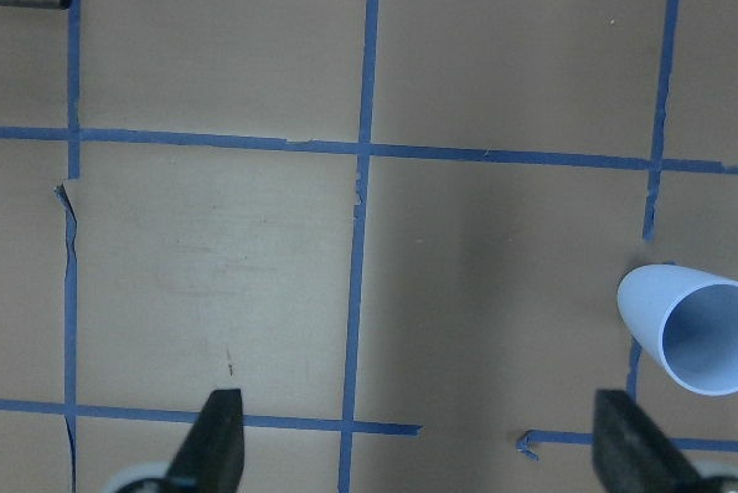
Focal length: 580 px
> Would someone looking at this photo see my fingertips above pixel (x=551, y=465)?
Yes.
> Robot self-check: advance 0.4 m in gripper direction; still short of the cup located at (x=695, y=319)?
No.
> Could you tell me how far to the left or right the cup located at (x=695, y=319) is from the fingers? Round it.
Estimate: 25 cm right.
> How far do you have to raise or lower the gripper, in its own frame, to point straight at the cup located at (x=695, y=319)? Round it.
The gripper should go 7 cm down.
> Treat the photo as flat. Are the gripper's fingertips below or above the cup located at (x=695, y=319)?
In the photo, the gripper's fingertips are below the cup located at (x=695, y=319).
